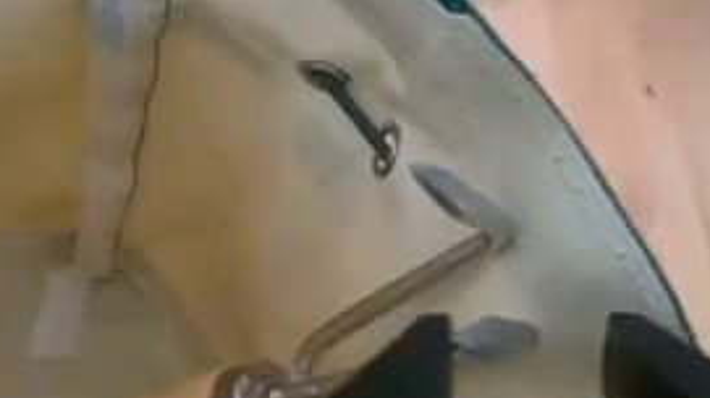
How far does the spot at (85,147) lie from the point of view of this shot?
(1) 335 millimetres
(2) 191 millimetres
(3) 1037 millimetres
(4) 590 millimetres
2

Give me the range from the camera to the spot at (197,344).
(1) 896 millimetres
(2) 441 millimetres
(3) 217 millimetres
3

What's the depth of the spot at (326,257) in this frame?
(1) 87 millimetres
(2) 143 millimetres
2

How much is the distance from the spot at (197,344) to the spot at (85,147)?
(1) 28 millimetres
(2) 57 millimetres
2

Which one is deeper in the image, the spot at (158,66) or the spot at (90,312)?
(1) the spot at (90,312)
(2) the spot at (158,66)
1

What is the depth separation between the spot at (640,323) and the spot at (113,234), the farther of the two?
(1) 116 millimetres
(2) 201 millimetres
1

What is the direct line distance between the spot at (326,257) and the spot at (158,66)?
(1) 92 millimetres
(2) 54 millimetres
2

